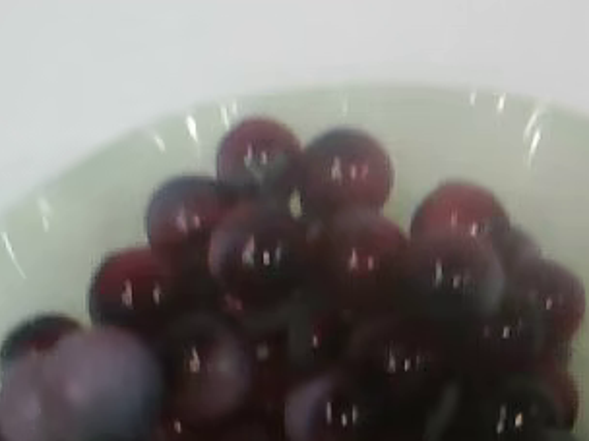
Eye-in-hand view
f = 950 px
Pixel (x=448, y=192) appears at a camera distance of 17 cm.
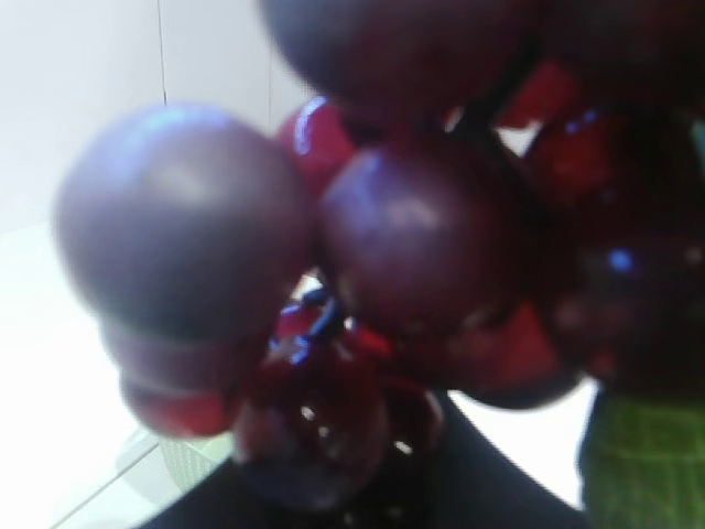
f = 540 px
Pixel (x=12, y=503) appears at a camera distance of 49 cm.
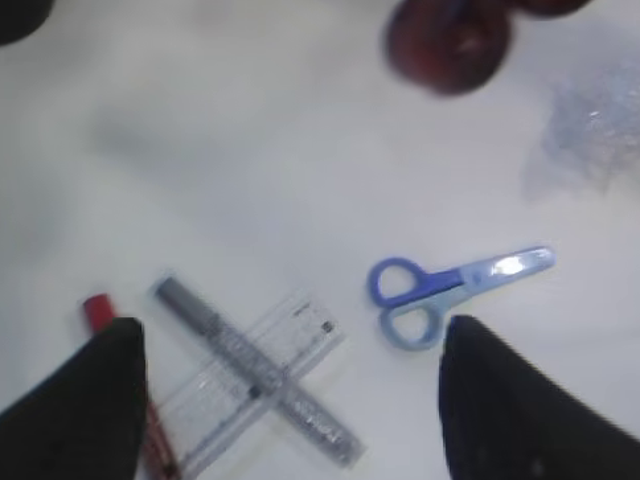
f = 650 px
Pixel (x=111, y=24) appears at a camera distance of 37 cm.
